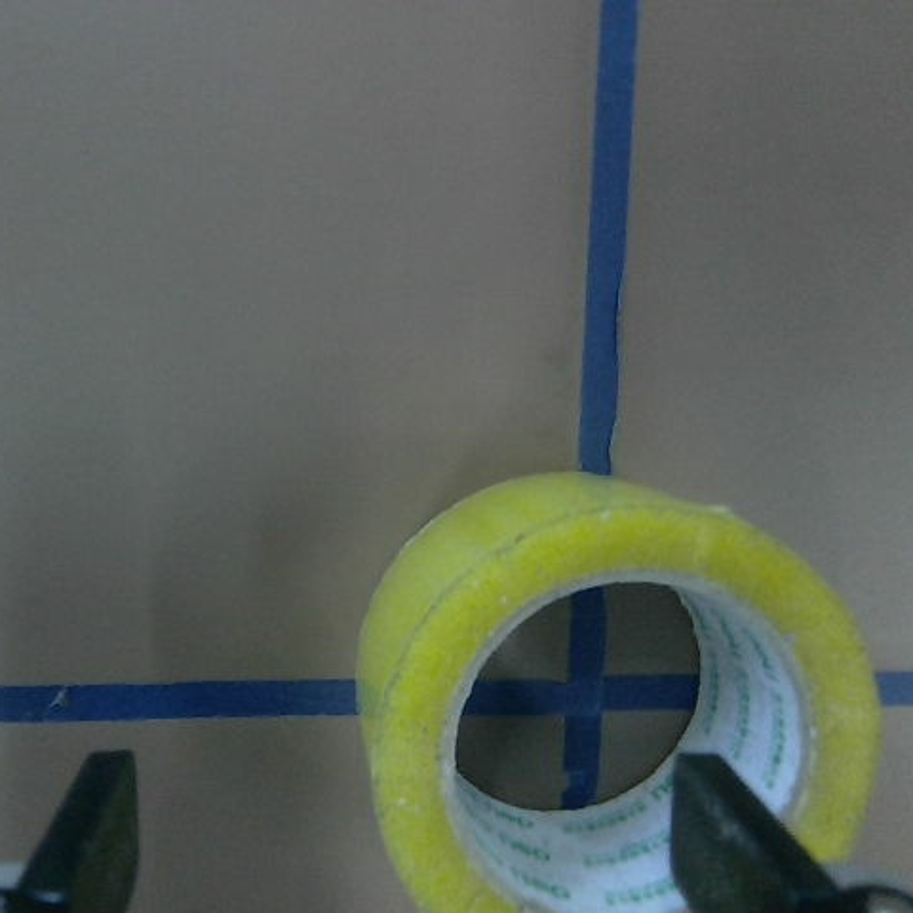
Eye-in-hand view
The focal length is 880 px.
(1) how far is the hand from the roll near (786, 704) at the finger tips
In cm, please. No need to be exact.
Solution: Approximately 10 centimeters.
